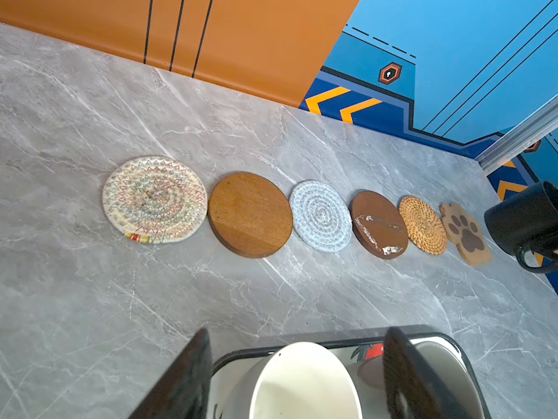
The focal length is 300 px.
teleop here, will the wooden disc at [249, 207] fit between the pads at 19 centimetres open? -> Yes
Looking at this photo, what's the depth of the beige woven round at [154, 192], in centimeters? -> 33.5
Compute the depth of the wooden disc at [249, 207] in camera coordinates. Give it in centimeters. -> 37.7
